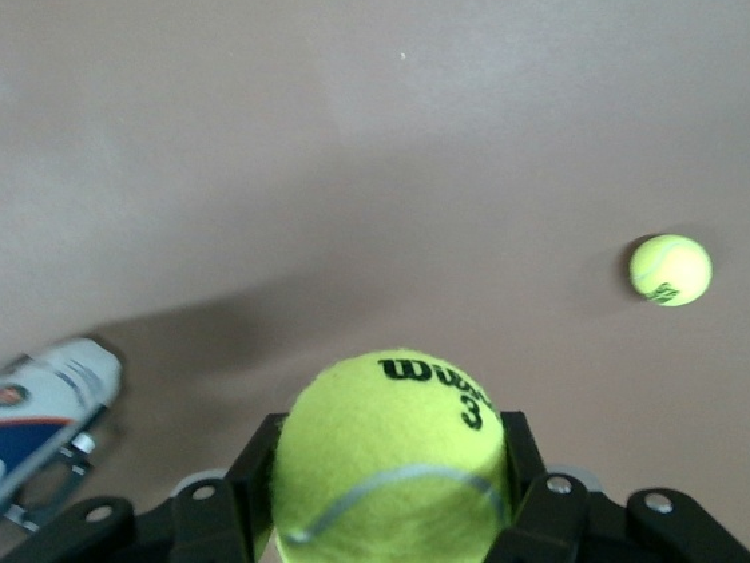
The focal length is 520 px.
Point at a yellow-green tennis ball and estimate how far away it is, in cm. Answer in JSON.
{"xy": [387, 421], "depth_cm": 11.5}
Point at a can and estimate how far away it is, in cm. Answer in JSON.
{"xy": [47, 405], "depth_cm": 39.9}
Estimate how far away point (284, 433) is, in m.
0.129
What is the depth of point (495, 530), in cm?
11.7
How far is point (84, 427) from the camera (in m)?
0.446
